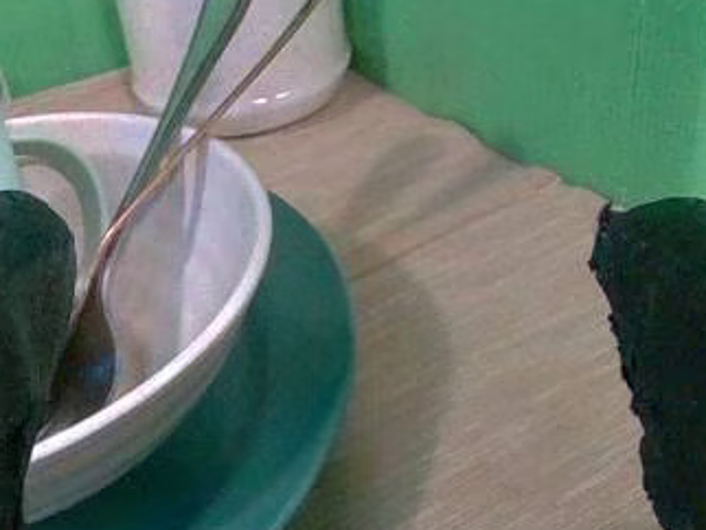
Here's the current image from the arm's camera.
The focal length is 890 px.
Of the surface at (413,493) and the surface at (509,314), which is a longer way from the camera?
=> The surface at (509,314)
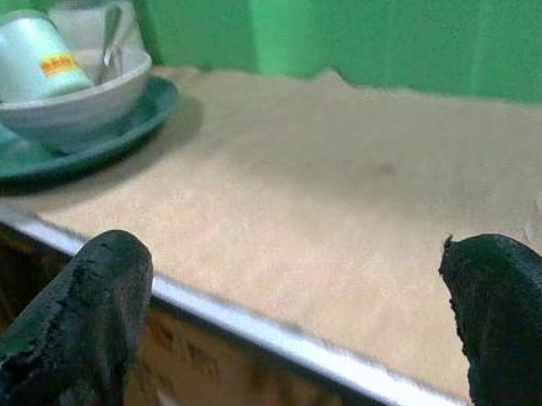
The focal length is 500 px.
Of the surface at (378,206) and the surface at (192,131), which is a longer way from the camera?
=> The surface at (192,131)
